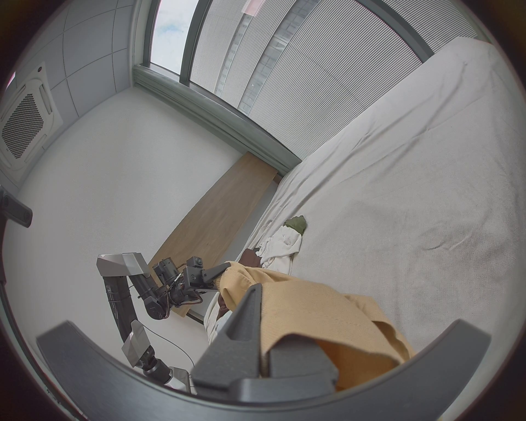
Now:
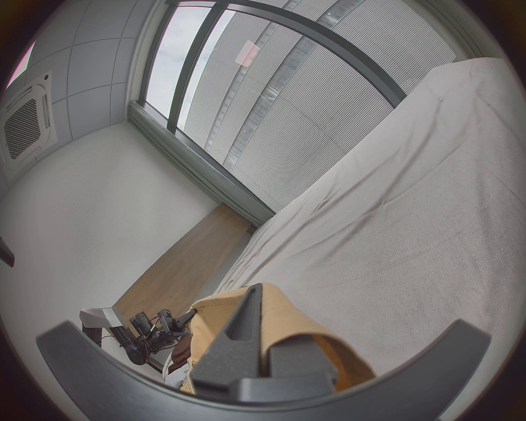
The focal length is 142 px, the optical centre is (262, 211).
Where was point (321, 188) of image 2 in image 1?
[357, 128]
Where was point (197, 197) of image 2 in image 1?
[221, 148]
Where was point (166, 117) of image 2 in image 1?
[177, 73]
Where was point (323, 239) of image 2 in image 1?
[376, 161]
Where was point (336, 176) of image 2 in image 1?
[373, 116]
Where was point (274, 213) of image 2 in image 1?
[300, 160]
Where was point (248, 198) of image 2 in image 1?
[275, 145]
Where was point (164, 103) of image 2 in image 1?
[172, 60]
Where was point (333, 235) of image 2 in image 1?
[386, 156]
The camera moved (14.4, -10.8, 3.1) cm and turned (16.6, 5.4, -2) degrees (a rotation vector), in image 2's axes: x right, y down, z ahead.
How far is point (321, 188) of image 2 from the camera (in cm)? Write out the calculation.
In image 1: (357, 128)
Lens distortion: too large to triangulate
Estimated depth ≈ 72.5 cm
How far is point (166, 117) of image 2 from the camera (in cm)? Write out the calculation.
In image 1: (177, 73)
Lens distortion: too large to triangulate
Estimated depth ≈ 137.9 cm
